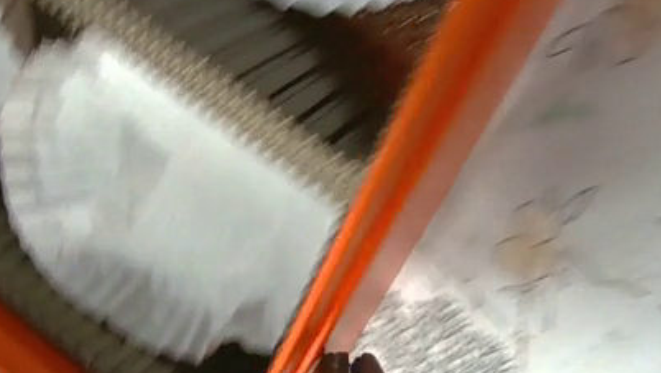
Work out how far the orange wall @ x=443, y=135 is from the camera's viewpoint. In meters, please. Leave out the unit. 0.127
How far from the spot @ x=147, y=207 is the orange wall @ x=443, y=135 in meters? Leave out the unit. 0.090
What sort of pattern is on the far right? floral
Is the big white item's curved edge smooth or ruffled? ruffled
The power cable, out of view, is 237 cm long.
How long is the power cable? 237 cm
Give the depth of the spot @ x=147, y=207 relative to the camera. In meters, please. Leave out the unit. 0.185
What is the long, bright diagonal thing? an orange strip or edge
